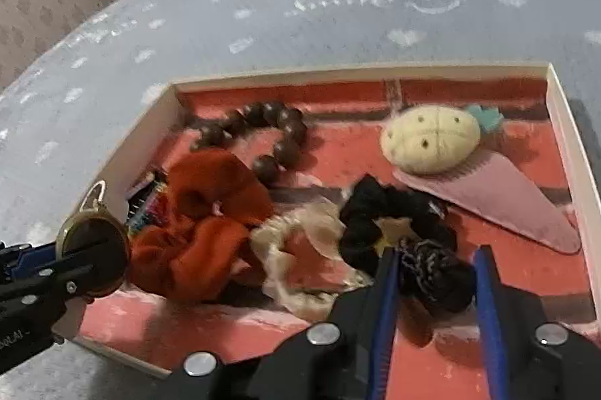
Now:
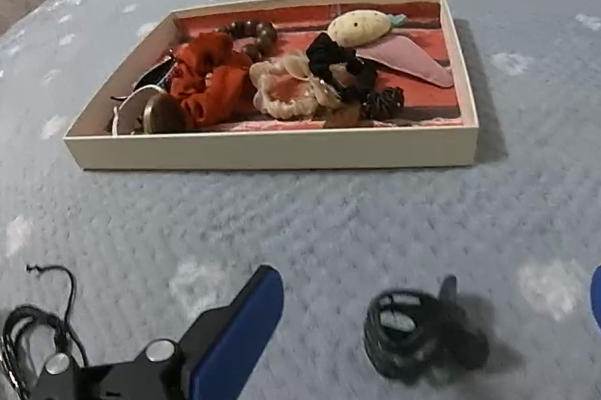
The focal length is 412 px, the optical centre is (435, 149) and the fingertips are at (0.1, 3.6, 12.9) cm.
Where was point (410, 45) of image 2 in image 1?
[513, 175]
